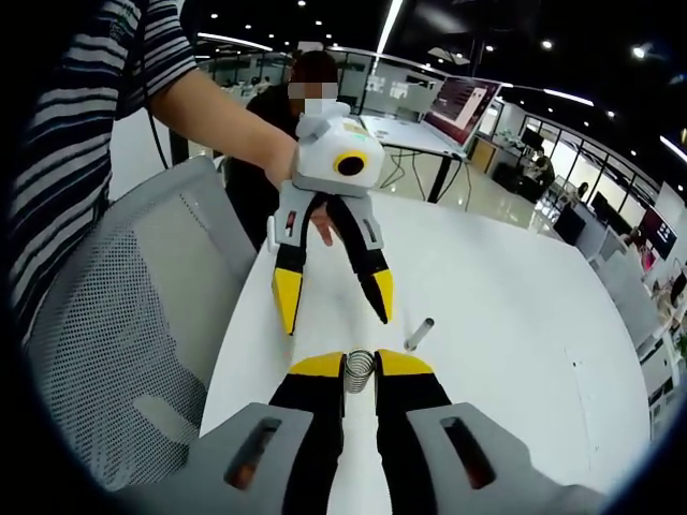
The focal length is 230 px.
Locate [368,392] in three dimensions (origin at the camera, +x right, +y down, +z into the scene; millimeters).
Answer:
(17, 148, 209)

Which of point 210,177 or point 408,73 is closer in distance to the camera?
point 210,177

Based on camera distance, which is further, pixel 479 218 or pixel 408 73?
pixel 408 73

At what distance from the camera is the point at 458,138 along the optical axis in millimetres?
512

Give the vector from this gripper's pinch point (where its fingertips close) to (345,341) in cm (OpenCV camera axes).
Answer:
(-1.3, 4.2, 12.7)

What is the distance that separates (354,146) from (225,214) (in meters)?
0.21

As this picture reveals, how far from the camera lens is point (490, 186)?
3.80 metres

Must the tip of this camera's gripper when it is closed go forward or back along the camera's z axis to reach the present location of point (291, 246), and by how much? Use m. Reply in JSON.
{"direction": "forward", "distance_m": 0.054}

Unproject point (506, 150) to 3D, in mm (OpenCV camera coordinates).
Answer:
(3295, -2205, 3696)

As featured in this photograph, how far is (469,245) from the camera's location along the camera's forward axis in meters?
0.47

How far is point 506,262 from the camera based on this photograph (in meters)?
0.45

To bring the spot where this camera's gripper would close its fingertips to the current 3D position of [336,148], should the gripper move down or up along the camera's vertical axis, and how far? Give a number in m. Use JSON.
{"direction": "up", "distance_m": 0.144}

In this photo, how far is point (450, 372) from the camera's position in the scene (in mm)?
236

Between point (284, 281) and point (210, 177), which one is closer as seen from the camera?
point (284, 281)

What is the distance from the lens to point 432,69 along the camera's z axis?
376.5 centimetres

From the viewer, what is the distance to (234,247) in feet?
0.98

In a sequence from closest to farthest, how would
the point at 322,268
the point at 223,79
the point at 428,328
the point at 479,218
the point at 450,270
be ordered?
the point at 428,328 → the point at 322,268 → the point at 450,270 → the point at 479,218 → the point at 223,79

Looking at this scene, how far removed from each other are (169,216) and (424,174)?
10.261ft

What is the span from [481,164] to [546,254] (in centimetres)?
473.1

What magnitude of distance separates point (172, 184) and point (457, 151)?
24.11 inches

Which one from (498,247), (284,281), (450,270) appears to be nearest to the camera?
(284,281)

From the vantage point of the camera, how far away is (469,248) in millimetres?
457

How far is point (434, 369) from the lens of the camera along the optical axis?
9.39 inches

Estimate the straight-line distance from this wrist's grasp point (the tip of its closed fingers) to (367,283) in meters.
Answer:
0.08

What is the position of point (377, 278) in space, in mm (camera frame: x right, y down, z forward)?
(22, 22, 198)

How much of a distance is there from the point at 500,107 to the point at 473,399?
21.043 ft

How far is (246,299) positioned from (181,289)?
0.09 m
